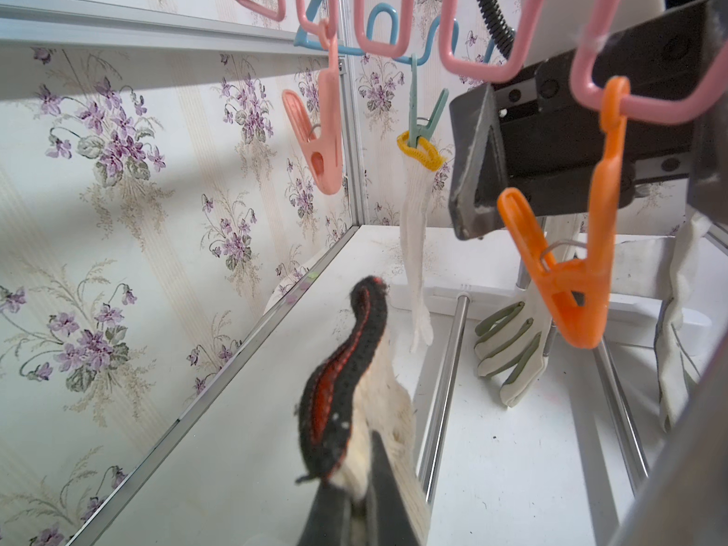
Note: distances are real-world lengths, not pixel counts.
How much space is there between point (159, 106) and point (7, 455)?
0.35m

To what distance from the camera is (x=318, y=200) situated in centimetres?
73.2

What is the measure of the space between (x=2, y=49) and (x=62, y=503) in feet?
1.24

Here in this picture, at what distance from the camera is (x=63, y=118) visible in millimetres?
288

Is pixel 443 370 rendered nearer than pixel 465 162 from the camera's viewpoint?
No

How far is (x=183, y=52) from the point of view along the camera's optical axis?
394mm

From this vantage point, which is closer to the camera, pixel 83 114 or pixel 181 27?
pixel 83 114

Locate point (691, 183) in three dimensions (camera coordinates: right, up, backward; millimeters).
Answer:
(85, 22, -83)

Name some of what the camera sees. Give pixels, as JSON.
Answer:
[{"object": "white knit glove", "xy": [417, 227]}, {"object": "cream knit glove", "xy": [352, 381]}, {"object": "spare pink clip", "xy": [318, 139]}]

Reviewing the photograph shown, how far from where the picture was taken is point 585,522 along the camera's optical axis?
259mm

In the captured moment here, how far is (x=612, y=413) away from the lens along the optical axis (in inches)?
13.08

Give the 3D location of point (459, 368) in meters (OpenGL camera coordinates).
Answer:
(0.122, -0.114, -0.404)

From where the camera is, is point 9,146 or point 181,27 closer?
point 9,146

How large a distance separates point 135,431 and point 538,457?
0.43m

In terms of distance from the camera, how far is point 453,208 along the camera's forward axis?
0.358 feet

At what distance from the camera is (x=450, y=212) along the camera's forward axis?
111 mm

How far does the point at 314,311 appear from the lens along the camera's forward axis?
0.54 meters

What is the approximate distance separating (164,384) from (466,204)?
42.7cm
